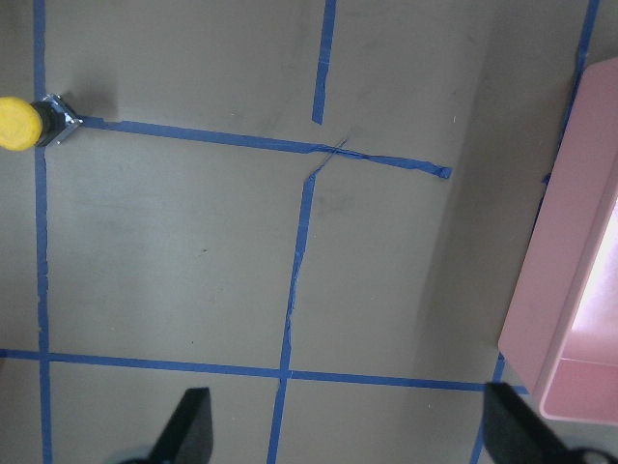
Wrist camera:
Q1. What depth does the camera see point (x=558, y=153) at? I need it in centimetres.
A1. 44 cm.

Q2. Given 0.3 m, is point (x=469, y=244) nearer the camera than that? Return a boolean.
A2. False

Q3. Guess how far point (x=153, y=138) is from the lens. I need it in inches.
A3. 16 in.

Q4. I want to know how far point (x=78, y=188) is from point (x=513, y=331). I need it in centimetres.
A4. 45 cm.

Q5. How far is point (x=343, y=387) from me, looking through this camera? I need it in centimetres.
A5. 49 cm.

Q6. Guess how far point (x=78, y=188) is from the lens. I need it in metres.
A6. 0.42 m.

